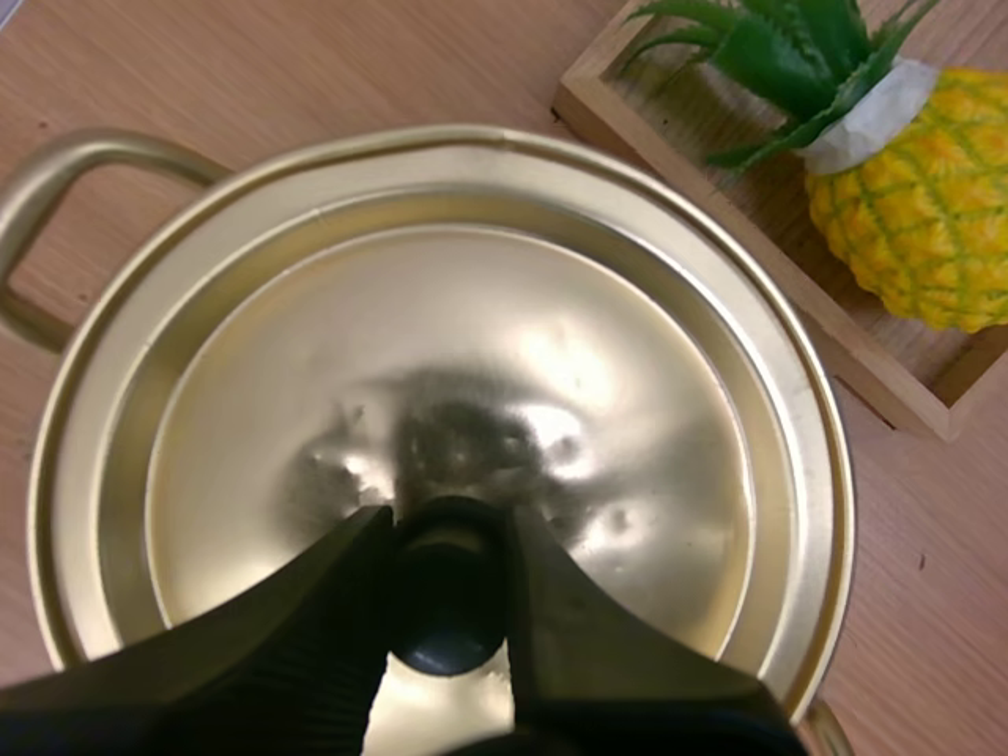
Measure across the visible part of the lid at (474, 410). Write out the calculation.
Actual size: about 16.4 cm
Edges: (59, 380), (841, 437)
Apparent size = sqrt((841 - 59)^2 + (437 - 380)^2) = 784 px
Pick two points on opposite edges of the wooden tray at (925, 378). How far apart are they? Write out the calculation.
Actual size: about 15.8 cm
Edges: (589, 48), (980, 404)
Apparent size = sqrt((980 - 589)^2 + (404 - 48)^2) = 529 px
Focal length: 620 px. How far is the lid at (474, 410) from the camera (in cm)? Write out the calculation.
Depth = focal length * actual size / apparent size = 620 * 16.4 / 784 = 13.0 cm
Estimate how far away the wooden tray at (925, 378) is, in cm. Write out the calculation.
Depth = focal length * actual size / apparent size = 620 * 15.8 / 529 = 18.5 cm
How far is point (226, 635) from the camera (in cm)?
7.2
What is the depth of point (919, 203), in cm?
14.4
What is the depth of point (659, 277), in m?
0.133
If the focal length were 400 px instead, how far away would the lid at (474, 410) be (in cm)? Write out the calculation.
Depth = focal length * actual size / apparent size = 400 * 16.4 / 784 = 8.4 cm
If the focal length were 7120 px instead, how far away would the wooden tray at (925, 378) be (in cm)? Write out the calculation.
Depth = focal length * actual size / apparent size = 7120 * 15.8 / 529 = 212.7 cm
